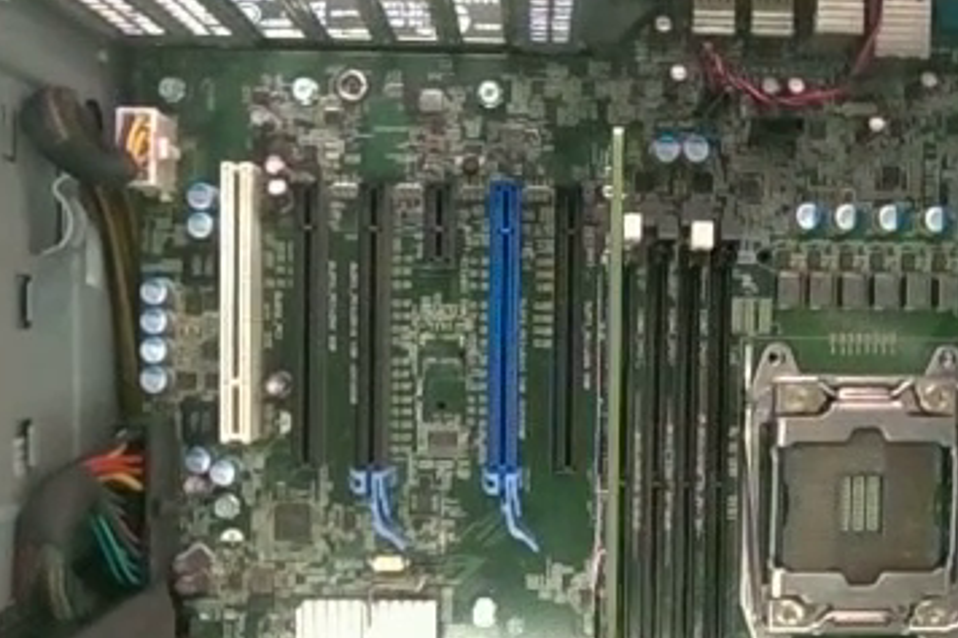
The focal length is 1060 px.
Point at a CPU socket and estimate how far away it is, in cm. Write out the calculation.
Position in the image: (862, 515)
Opposite edges: (862, 632), (867, 377)
Size in pixels = sqrt((867 - 862)^2 + (632 - 377)^2) = 255 px
Real size: about 8.3 cm
Depth = focal length * real size / size in pixels = 1060 * 8.3 / 255 = 34.5 cm
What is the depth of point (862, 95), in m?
0.341
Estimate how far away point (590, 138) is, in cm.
33.9
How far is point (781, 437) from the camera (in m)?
0.336
